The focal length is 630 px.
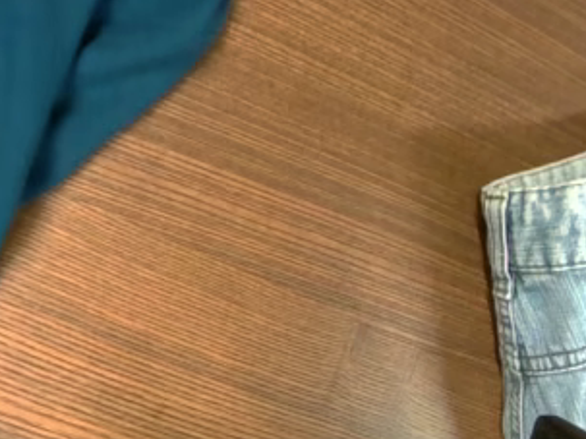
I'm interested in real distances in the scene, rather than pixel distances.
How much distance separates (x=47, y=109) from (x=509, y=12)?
0.250 metres

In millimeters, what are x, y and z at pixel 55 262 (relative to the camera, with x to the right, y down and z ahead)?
(-102, 18, 259)

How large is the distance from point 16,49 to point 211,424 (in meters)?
0.180

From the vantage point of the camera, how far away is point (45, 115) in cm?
23.4

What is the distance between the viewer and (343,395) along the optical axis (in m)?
0.308

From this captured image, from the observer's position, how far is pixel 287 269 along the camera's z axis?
0.299 meters

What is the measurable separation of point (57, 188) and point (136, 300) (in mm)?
60

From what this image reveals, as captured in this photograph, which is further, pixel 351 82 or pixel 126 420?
pixel 351 82

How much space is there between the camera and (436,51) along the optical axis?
0.334 m

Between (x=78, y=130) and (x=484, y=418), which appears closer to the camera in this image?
(x=78, y=130)

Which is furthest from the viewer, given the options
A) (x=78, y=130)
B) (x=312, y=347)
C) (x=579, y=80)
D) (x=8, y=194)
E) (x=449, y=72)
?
(x=579, y=80)

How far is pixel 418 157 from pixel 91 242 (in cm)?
16.8

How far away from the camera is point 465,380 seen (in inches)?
13.15

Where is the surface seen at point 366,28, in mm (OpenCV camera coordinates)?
(36, -95, 319)

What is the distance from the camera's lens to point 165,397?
27.5cm

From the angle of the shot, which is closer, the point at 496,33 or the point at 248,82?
the point at 248,82

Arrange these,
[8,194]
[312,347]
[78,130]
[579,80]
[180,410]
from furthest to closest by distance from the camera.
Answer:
[579,80]
[312,347]
[180,410]
[78,130]
[8,194]

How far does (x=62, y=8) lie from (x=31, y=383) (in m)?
0.154

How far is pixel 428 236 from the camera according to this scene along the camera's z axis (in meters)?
0.328

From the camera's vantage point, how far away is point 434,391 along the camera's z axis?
0.327 m

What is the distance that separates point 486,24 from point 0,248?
269 millimetres

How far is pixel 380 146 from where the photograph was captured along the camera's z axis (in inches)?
12.58

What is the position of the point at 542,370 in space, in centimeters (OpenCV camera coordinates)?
(12.8, 7.8, 33.8)
